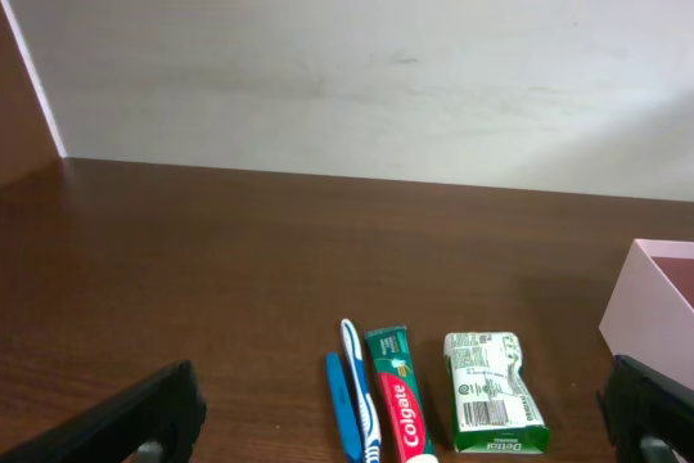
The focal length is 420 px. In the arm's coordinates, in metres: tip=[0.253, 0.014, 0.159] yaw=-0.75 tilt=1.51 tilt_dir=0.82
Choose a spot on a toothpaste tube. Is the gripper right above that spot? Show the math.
Toothpaste tube: at (404, 412)
Where the gripper would land: below the image
Offset right in the image ≈ 0.008 m
Offset up in the image ≈ 0.107 m
Image right, in the arm's axes = (cos(yaw), sin(yaw)) = (cos(-0.75), sin(-0.75)) = (0.732, -0.682)
Image up, in the arm's axes = (-sin(yaw), cos(yaw)) = (0.682, 0.732)
Move = offset right × image right + offset up × image up = 0.008 × (0.732, -0.682) + 0.107 × (0.682, 0.732) = (0.079, 0.073) m
New position = tip + move = (0.253, 0.014) + (0.079, 0.073) = (0.332, 0.087) m
Distance to move = √(0.079² + 0.073²) = 0.108 m
Lined up (within 0.02 m)? 0.108 ≥ 0.02, so no
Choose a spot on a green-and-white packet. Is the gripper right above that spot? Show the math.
Green-and-white packet: at (489, 394)
Where the gripper would land: below the image
Offset right in the image ≈ 0.061 m
Offset up in the image ≈ 0.111 m
Image right, in the arm's axes = (cos(yaw), sin(yaw)) = (cos(-0.75), sin(-0.75)) = (0.732, -0.682)
Image up, in the arm's axes = (-sin(yaw), cos(yaw)) = (0.682, 0.732)
Move = offset right × image right + offset up × image up = 0.061 × (0.732, -0.682) + 0.111 × (0.682, 0.732) = (0.120, 0.040) m
New position = tip + move = (0.253, 0.014) + (0.120, 0.040) = (0.373, 0.054) m
Distance to move = √(0.120² + 0.040²) = 0.126 m
Lined up (within 0.02 m)? 0.126 ≥ 0.02, so no
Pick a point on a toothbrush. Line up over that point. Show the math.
Toothbrush: at (363, 399)
Where the gripper would land: below the image
Offset right in the image ≈ -0.019 m
Offset up in the image ≈ 0.120 m
Image right, in the arm's axes = (cos(yaw), sin(yaw)) = (cos(-0.75), sin(-0.75)) = (0.732, -0.682)
Image up, in the arm's axes = (-sin(yaw), cos(yaw)) = (0.682, 0.732)
Move = offset right × image right + offset up × image up = -0.019 × (0.732, -0.682) + 0.120 × (0.682, 0.732) = (0.068, 0.101) m
New position = tip + move = (0.253, 0.014) + (0.068, 0.101) = (0.321, 0.115) m
Distance to move = √(0.068² + 0.101²) = 0.122 m
Lined up already (within 0.02 m)? 0.122 ≥ 0.02, so no
